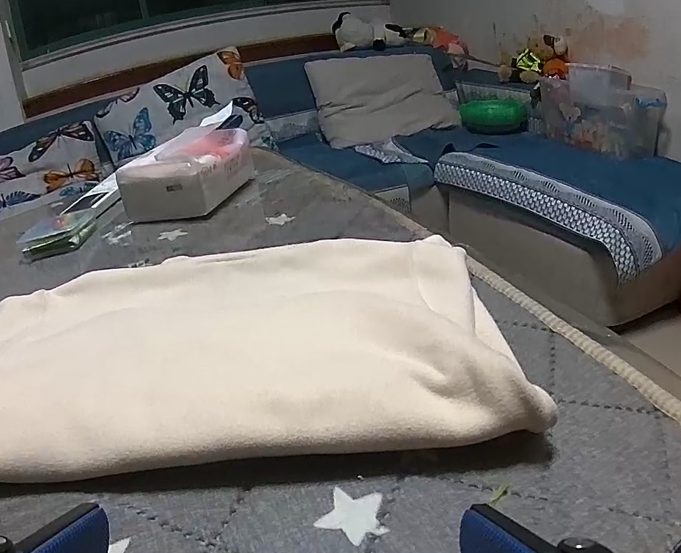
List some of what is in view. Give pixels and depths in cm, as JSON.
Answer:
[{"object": "sofa", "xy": [541, 178], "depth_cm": 151.1}]

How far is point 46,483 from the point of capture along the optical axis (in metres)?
0.182

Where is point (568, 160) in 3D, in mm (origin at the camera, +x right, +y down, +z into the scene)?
(763, -414, 1685)

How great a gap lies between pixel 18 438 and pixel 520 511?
0.194 metres

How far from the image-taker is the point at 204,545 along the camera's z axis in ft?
0.524

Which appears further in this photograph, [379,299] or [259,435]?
[379,299]

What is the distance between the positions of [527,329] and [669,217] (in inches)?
51.10

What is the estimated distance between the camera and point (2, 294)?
1.252 feet

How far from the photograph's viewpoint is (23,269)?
1.387ft

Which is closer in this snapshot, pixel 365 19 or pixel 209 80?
pixel 209 80

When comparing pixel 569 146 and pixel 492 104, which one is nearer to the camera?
pixel 569 146

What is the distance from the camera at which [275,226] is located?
42.5 cm

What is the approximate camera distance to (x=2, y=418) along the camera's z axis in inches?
7.50

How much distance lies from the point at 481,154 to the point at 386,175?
1.102 feet

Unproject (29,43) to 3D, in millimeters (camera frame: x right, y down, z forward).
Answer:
(-1588, -1337, 2372)

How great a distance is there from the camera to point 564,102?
184.9cm

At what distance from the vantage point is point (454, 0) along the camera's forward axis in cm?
258.0

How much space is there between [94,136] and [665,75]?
2.158m
